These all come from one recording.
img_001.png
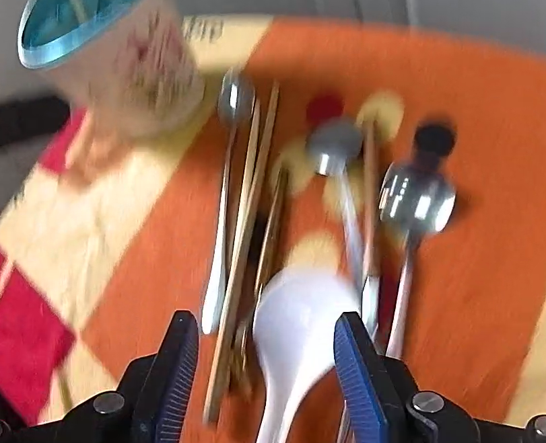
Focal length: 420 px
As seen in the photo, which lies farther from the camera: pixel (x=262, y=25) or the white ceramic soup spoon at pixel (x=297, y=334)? pixel (x=262, y=25)
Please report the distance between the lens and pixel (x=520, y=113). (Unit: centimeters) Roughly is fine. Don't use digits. twenty-three centimetres
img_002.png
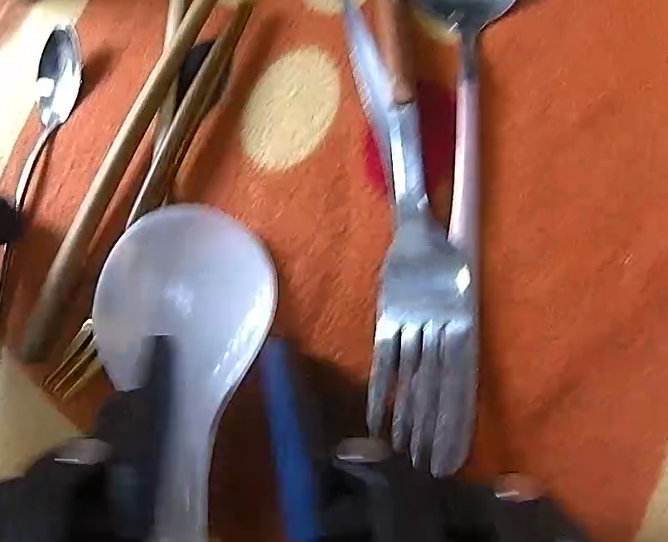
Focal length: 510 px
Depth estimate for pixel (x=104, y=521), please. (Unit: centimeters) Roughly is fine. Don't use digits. seven centimetres
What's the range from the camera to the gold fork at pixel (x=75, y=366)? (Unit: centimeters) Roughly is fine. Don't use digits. fifteen centimetres
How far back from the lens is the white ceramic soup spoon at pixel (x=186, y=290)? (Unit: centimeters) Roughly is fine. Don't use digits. fourteen centimetres
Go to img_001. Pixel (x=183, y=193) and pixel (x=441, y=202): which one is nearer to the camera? pixel (x=441, y=202)
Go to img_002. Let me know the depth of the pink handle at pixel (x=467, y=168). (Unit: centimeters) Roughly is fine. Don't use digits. twelve centimetres
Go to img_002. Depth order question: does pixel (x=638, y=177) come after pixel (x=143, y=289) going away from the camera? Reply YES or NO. NO
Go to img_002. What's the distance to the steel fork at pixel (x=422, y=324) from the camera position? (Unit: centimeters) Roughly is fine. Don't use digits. twelve centimetres
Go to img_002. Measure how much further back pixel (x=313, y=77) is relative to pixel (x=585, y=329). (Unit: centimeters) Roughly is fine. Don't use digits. four centimetres
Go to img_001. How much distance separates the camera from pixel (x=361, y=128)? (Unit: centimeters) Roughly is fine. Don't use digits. twenty-six centimetres
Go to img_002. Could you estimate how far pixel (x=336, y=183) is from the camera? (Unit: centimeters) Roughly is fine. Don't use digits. fourteen centimetres
